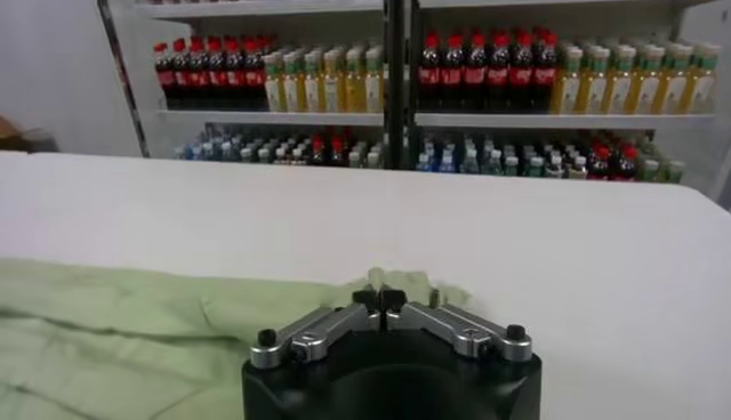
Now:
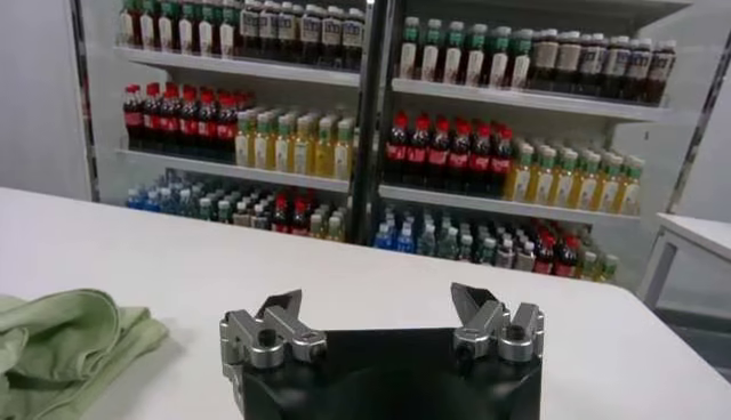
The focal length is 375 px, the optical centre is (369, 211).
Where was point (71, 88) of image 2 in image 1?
[107, 54]
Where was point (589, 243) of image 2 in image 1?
[651, 151]
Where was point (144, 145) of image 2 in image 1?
[181, 103]
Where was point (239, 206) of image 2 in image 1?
[278, 152]
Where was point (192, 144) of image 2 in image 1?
[225, 96]
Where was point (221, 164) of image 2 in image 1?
[255, 113]
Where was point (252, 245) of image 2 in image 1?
[292, 181]
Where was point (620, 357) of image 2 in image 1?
[681, 255]
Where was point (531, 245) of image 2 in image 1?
[583, 160]
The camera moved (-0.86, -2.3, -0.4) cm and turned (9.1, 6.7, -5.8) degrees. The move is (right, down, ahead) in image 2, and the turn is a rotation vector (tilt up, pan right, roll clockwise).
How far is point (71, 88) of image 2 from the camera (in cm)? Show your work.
Same point in image 1: (107, 54)
Lens distortion: small
Without the rotation = (107, 54) rotated by (-9.1, -6.7, 5.8) degrees = (70, 81)
Disparity in y = 81 - 88 = -7 px, too small to triangulate
Depth by eye ≈ 197.8 cm
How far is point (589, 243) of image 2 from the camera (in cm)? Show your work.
Same point in image 1: (651, 151)
Lens distortion: small
Without the rotation = (651, 151) rotated by (-9.1, -6.7, 5.8) degrees = (587, 238)
Disparity in y = 238 - 243 = -5 px, too small to triangulate
Depth by eye ≈ 139.4 cm
